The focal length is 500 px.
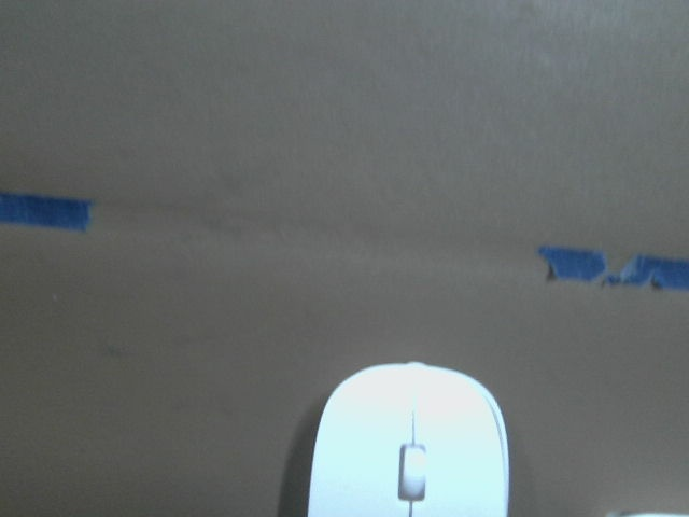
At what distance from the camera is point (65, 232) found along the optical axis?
0.158 metres

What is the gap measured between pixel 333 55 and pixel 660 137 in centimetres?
10.6

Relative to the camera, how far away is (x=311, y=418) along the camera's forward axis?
0.161m

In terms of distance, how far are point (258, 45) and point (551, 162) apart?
98mm

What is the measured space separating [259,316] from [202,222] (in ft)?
0.114

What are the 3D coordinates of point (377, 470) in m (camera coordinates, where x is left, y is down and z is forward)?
(-0.009, 0.059, 0.141)

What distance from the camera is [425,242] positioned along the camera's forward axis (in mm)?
158

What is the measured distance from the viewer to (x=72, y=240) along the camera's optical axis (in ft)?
0.520

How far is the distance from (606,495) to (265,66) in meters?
0.176

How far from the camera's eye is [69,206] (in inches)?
6.21

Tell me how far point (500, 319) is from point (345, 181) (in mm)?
66

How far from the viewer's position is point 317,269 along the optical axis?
15.9 cm

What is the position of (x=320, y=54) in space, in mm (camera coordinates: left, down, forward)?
(8, -64, 155)

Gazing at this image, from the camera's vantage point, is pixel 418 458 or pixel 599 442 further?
pixel 599 442

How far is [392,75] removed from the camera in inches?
6.13

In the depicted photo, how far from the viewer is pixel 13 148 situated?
157mm

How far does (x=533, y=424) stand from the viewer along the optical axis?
0.529 feet

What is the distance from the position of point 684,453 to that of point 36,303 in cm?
21.4

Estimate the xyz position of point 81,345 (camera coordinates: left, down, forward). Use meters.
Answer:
(0.084, 0.027, 0.160)

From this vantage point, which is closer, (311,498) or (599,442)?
(311,498)
